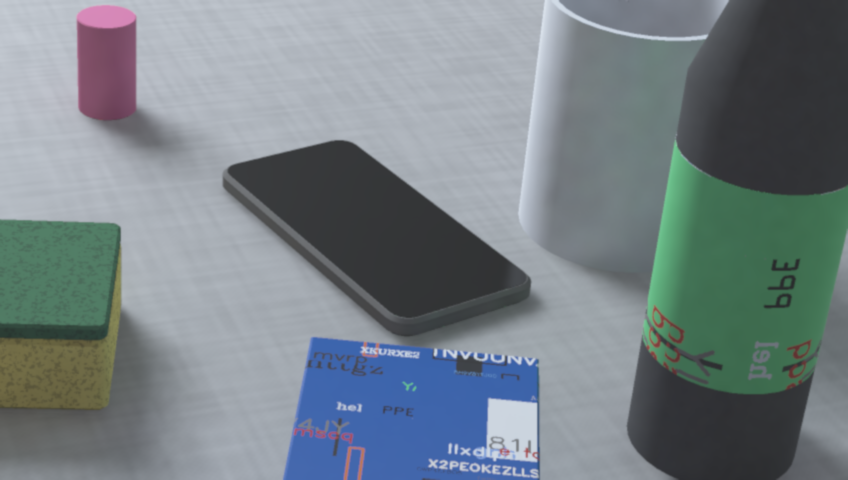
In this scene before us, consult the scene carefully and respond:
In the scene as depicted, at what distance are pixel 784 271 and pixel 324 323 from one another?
0.626ft

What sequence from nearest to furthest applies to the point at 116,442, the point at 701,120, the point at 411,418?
the point at 411,418 → the point at 701,120 → the point at 116,442

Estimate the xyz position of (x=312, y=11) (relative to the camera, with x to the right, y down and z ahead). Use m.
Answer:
(-0.059, -0.120, 0.936)

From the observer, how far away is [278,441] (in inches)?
24.04

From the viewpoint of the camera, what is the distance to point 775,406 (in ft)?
1.947

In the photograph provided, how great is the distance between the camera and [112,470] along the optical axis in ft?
1.934

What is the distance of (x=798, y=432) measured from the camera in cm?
61.5

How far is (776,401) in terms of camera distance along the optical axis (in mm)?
592

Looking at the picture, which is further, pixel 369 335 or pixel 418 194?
pixel 418 194

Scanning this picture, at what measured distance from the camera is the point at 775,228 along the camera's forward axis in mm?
556

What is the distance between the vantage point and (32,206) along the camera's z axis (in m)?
0.735

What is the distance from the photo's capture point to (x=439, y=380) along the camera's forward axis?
0.534 meters

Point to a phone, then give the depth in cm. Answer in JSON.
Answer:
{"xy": [376, 237], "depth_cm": 72.0}

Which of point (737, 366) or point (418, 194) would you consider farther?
point (418, 194)

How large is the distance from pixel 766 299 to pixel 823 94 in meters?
0.071

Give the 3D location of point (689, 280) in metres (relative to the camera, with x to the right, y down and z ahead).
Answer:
(0.086, 0.013, 0.577)

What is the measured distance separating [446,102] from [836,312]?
0.751ft

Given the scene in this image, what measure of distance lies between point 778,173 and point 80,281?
0.800 ft
